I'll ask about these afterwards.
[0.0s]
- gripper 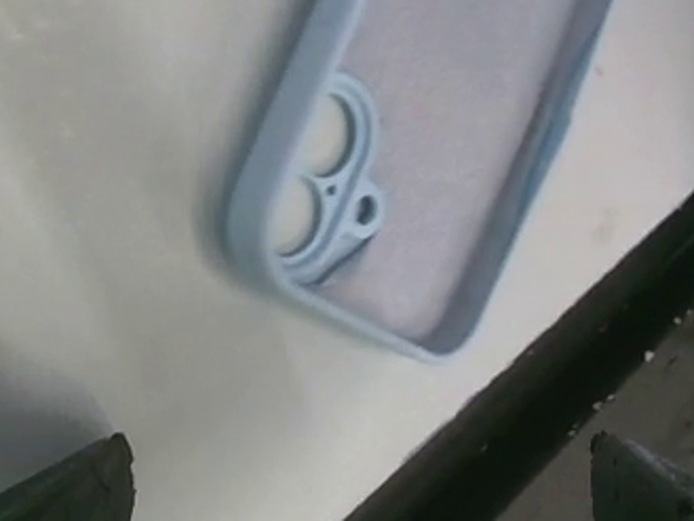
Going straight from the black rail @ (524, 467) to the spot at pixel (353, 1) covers 0.147 m.
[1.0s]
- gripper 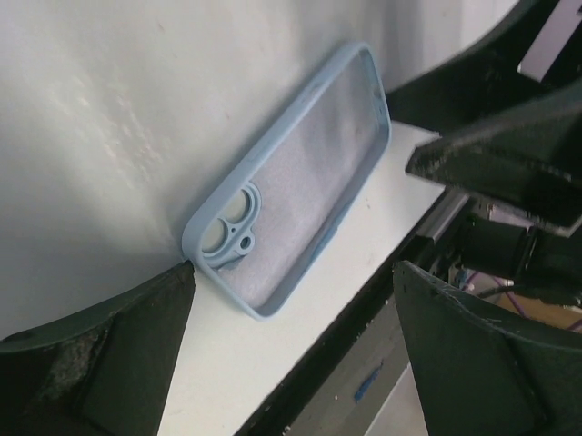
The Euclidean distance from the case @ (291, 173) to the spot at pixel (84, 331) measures 0.128 m.
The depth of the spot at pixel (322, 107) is 0.194 m.
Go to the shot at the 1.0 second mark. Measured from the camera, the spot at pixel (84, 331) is 0.078 m away.
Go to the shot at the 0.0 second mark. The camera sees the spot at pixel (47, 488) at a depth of 0.115 m.
